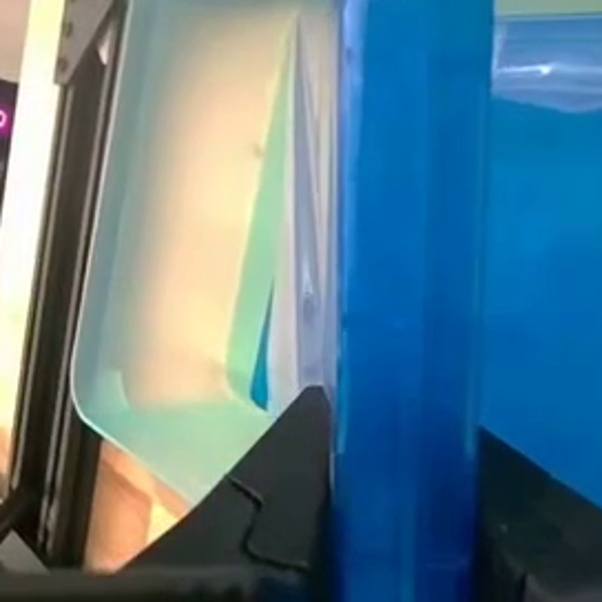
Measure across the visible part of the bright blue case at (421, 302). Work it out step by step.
Real size ≈ 1.3 cm
Endpoints: (339, 301), (474, 304)
Size in the image = √((474 − 339)² + (304 − 301)²) = 135 px
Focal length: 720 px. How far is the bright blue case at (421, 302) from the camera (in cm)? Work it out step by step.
Distance from the camera = focal length × real size / size in the image = 720 × 1.3 / 135 = 6.9 cm
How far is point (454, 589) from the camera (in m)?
0.070
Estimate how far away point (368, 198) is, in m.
0.066
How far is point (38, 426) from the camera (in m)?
0.427
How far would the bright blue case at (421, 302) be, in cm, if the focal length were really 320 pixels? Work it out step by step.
Distance from the camera = focal length × real size / size in the image = 320 × 1.3 / 135 = 3.1 cm
